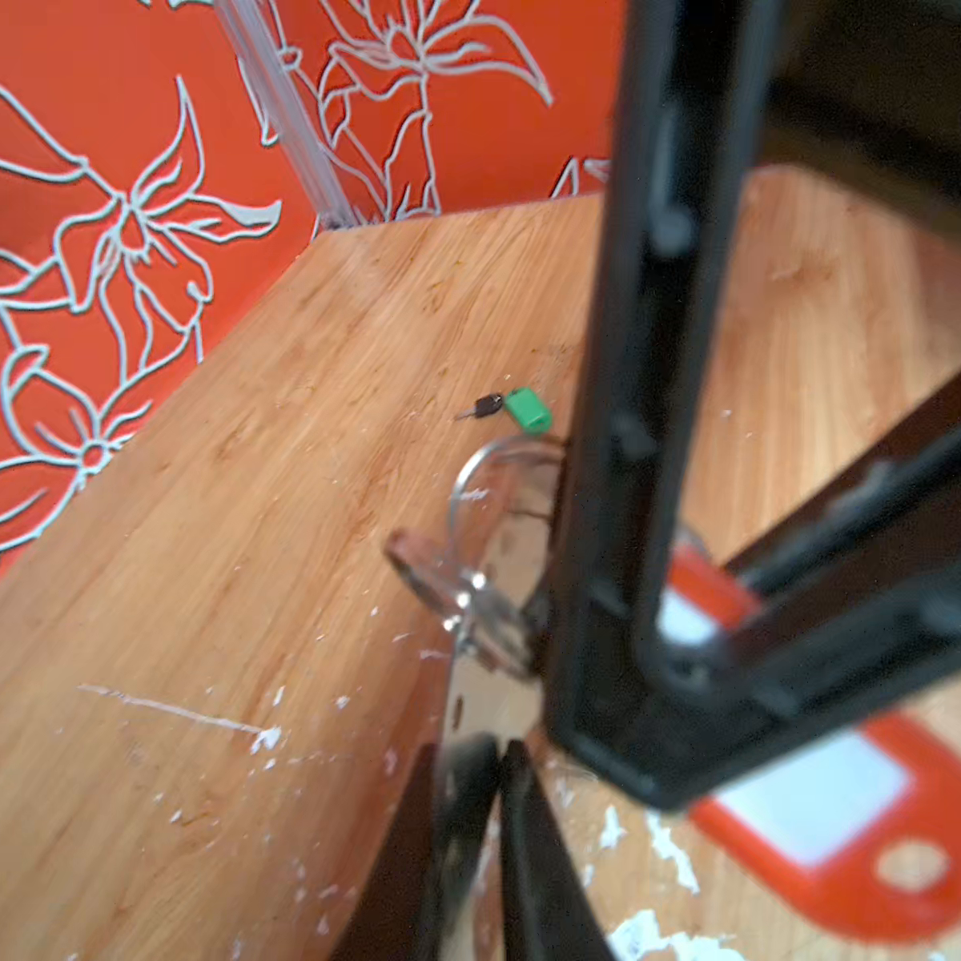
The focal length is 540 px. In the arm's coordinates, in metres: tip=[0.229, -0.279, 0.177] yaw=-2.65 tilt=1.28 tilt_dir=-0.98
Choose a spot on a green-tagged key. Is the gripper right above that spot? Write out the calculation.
Green-tagged key: pixel (524, 405)
Where the gripper would land: (604, 918)
Gap right in the picture: about -0.006 m
Gap up in the picture: about 0.278 m
Picture right, in the arm's axes = (cos(yaw), sin(yaw)) = (cos(-2.65), sin(-2.65)) = (-0.882, -0.472)
Picture up, in the arm's axes = (-sin(yaw), cos(yaw)) = (0.472, -0.882)
Move = gap right * picture right + gap up * picture up = -0.006 * (-0.882, -0.472) + 0.278 * (0.472, -0.882) = (0.137, -0.242) m
New position = tip + move = (0.229, -0.279) + (0.137, -0.242) = (0.366, -0.521) m
Distance to move = sqrt(0.137^2 + (-0.242)^2) = 0.278 m
Lined up (within 0.02 m)? 0.278 >= 0.02, so no
